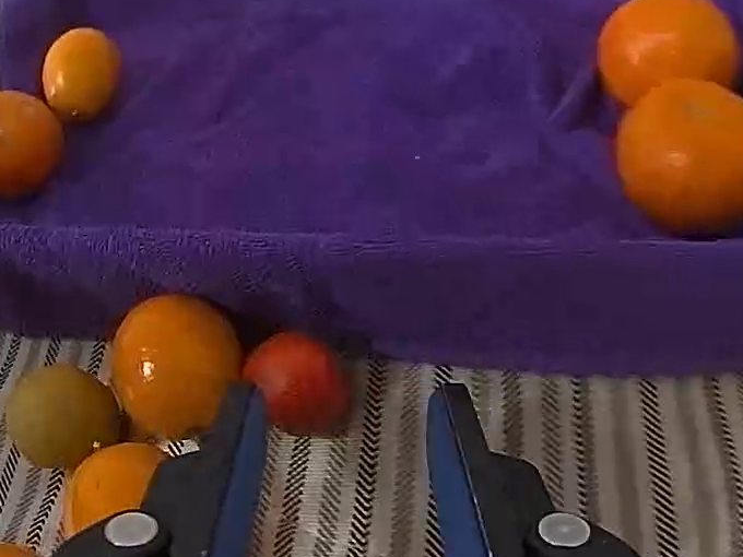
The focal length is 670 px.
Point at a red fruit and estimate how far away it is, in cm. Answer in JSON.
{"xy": [311, 381], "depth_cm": 13.9}
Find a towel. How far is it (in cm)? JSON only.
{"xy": [388, 101], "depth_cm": 21.8}
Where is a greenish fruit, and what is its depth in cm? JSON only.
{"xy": [60, 414], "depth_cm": 14.1}
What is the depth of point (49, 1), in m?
0.291
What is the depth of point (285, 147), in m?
0.213
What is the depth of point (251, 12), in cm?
28.0
